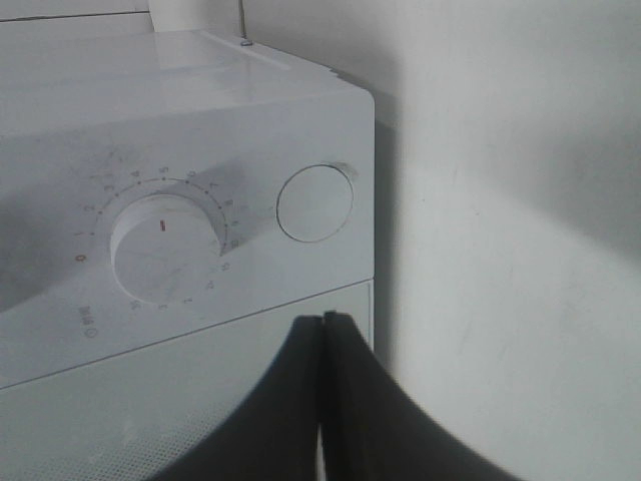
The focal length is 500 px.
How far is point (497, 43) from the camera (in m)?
0.16
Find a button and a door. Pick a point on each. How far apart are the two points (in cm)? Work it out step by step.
Button: at (314, 203), depth: about 21.1 cm
Door: at (120, 422), depth: about 21.5 cm
Offset in the image plane: about 12.5 cm
Depth offset = 21.5 - 21.1 = 0.4 cm
Distance = sqrt(offset in the image plane^2 + depth offset^2) = sqrt(12.5^2 + 0.4^2) = 12.5 cm
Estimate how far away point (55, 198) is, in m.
0.17
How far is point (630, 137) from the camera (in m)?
0.12
